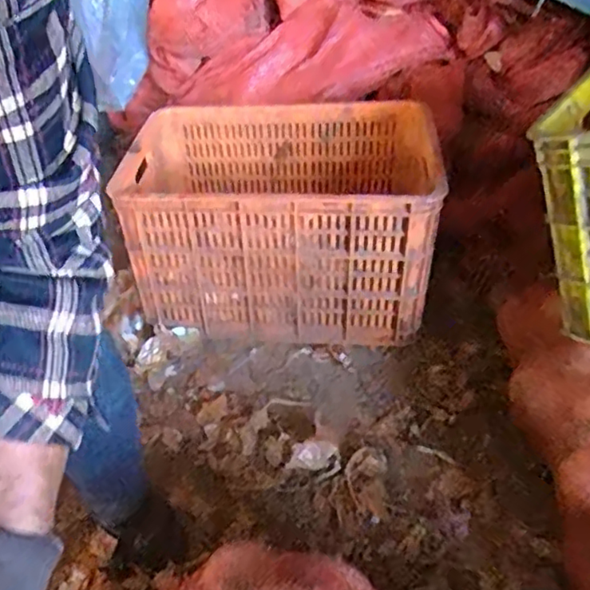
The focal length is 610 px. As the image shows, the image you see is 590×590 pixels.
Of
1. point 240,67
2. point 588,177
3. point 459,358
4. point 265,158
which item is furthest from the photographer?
point 240,67

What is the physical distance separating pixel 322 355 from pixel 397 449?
0.210m

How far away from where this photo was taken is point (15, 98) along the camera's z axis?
0.235m

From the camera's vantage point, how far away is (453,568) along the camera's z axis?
0.731 m

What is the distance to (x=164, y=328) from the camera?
40.11 inches

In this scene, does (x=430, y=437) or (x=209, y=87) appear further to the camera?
(x=209, y=87)

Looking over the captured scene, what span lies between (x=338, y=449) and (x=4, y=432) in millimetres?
614

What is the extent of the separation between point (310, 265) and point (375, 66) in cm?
46.9

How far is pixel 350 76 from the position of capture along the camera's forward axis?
47.59 inches

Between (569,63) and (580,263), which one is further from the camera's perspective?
(569,63)

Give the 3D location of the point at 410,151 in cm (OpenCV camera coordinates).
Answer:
(19.1, -23.8, 104.4)

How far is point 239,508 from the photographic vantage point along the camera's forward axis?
2.639 ft

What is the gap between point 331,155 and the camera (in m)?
1.122

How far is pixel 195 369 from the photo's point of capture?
3.317 ft

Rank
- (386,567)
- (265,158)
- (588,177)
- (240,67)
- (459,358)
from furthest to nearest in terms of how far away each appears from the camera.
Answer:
(240,67), (265,158), (459,358), (386,567), (588,177)

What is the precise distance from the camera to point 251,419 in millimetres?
887

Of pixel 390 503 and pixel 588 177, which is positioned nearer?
pixel 588 177

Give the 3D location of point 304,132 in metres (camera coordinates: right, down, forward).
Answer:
(0.015, -0.287, 1.099)

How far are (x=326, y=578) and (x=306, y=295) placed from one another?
0.494 meters

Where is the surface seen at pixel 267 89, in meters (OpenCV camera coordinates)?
(-0.058, -0.420, 1.265)

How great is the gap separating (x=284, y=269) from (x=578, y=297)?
413 mm

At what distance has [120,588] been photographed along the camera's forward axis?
2.252 feet

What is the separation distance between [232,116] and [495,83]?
47.9 cm
